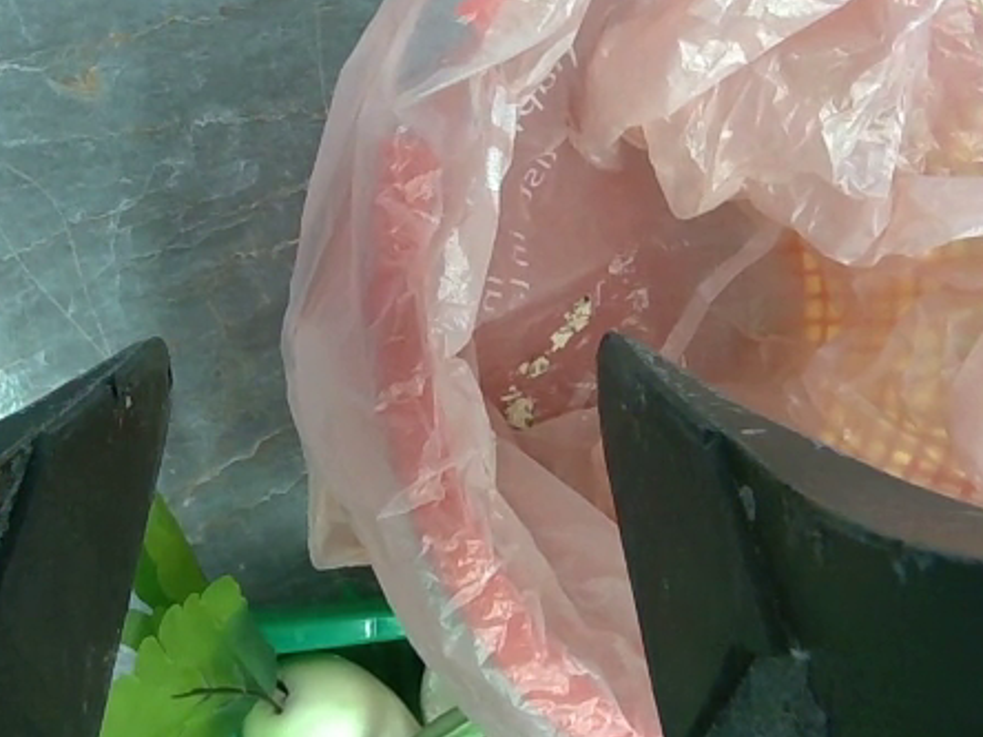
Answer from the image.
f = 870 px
From the camera's view, to sweep the leaf seen at 169,576 away from the gripper, do you sweep to the left?
Answer:
yes
In the picture, is moving to the pink bag seen at 725,91 from the centre a move towards or away from the right edge?
Answer:
towards
Of two statements, 'the leaf seen at 169,576 is left of the centre' and 'the leaf seen at 169,576 is right of the centre', which is false, the second or the first?
Answer:
the second
